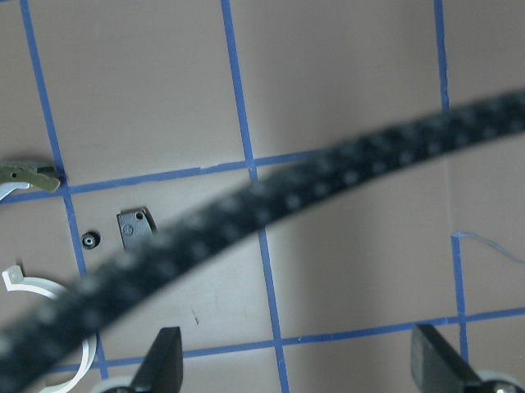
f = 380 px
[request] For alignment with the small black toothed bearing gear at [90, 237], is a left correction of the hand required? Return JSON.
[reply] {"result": true}
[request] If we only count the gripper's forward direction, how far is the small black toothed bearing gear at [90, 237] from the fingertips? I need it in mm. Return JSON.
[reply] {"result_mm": 321}
